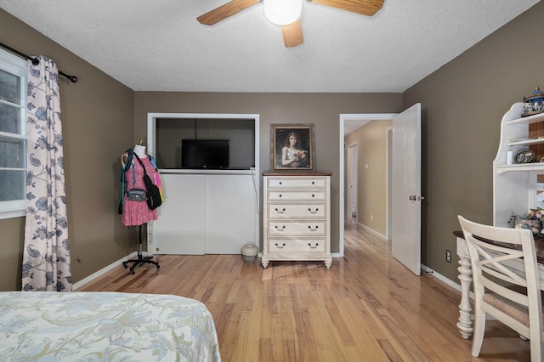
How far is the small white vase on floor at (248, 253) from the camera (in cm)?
328.1
